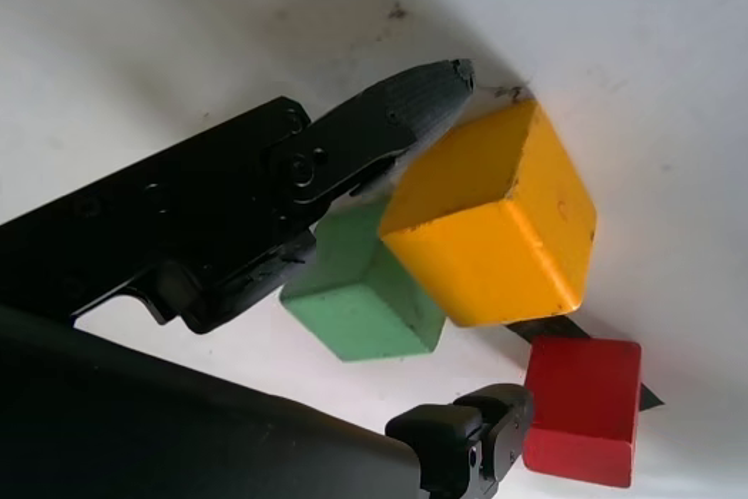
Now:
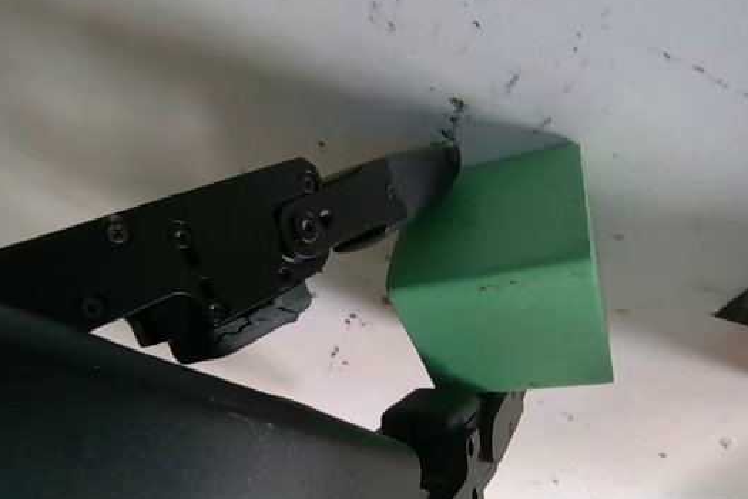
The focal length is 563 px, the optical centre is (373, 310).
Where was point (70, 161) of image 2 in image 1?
[63, 54]
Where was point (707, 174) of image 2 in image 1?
hidden
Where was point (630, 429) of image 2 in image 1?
[438, 378]
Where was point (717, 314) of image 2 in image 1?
[506, 326]
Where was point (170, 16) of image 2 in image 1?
out of view
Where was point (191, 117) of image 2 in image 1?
[176, 69]
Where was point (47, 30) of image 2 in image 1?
out of view
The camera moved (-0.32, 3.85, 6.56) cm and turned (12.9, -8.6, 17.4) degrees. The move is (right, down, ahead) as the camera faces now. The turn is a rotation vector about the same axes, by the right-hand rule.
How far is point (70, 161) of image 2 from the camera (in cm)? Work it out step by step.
Match in image 1: (63, 54)
Lens distortion: small
Without the rotation = (63, 54) rotated by (-12.9, 8.6, -17.4) degrees = (142, 283)
Shift in y = 283 - 161 = 122 px
Pixels from centre = 283 - 310 = -27 px
Depth = (focal length * move down - pixels from centre * move ahead) / shift = (563 * 3.85 - (-27) * 6.56) / 122 = (2167.55 - (-177.12)) / 122 = 2344.67 / 122 = 19.2 cm
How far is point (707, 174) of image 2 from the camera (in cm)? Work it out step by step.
Match in image 1: hidden, so can't triangulate
Depth by eye: about 14.9 cm
